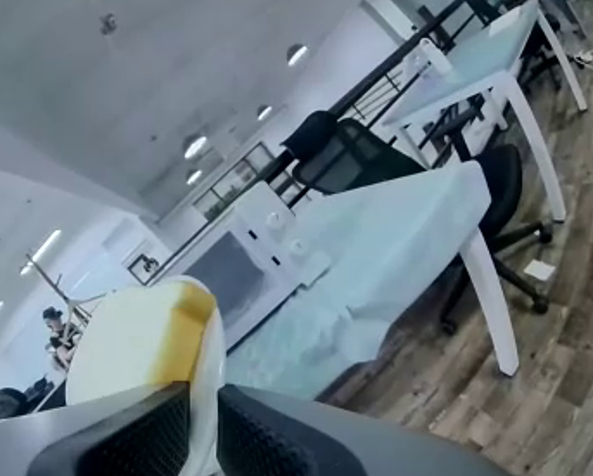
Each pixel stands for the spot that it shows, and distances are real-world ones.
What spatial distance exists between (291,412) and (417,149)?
1.683m

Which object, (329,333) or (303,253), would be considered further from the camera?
(303,253)

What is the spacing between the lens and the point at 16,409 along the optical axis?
1.864 feet

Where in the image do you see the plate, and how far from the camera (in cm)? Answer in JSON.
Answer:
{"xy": [197, 407], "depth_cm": 9.3}

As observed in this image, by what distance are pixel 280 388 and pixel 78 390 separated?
37.5 cm

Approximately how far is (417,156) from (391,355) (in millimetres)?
1047

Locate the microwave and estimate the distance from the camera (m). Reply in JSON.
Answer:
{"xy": [256, 262], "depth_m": 0.585}

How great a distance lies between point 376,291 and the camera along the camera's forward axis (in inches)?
18.91

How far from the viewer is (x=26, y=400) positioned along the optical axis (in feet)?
2.068

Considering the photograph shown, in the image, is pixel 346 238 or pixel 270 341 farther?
pixel 346 238

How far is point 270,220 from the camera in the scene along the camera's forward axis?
0.541 m

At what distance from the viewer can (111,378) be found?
9.9cm

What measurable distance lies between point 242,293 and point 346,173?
90.3cm

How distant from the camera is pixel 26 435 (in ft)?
0.105

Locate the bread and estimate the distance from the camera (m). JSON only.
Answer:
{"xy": [121, 331], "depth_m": 0.110}

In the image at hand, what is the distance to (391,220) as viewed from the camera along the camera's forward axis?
597 millimetres

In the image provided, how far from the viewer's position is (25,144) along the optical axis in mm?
977

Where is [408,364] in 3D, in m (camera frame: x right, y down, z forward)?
(0.504, 0.519, 1.078)

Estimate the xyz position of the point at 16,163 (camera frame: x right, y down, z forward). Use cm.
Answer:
(-167.0, -51.9, 98.2)

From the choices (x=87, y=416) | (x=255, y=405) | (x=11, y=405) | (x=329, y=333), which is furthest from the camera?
(x=11, y=405)
